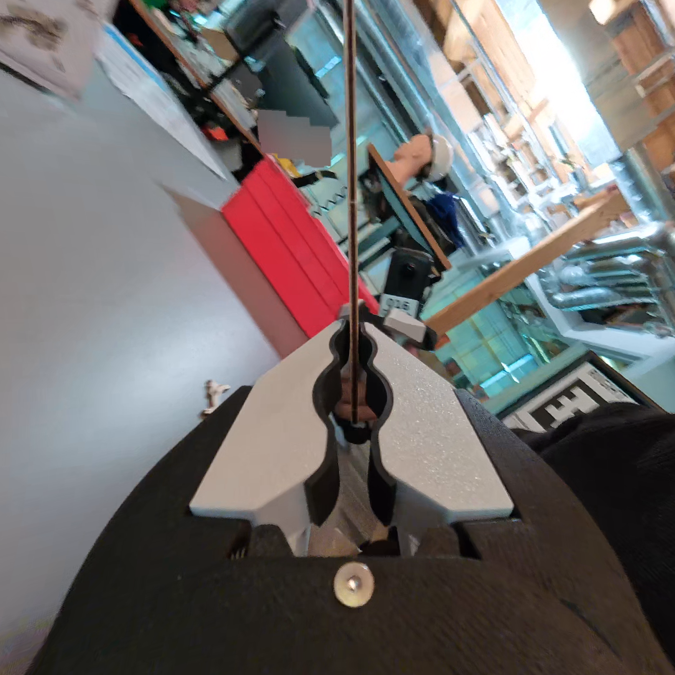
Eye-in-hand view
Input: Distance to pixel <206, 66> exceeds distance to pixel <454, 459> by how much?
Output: Around 2.5 metres deeper.
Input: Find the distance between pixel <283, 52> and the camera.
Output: 5.3 metres from the camera.
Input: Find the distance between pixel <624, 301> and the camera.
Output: Roughly 2.9 metres.
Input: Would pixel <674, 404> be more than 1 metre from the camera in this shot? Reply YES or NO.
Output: YES
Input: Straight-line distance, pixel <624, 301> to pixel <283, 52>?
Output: Close to 5.6 metres.
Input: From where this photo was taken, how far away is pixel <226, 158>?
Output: Pixel <226, 158> sits about 3.0 metres away.
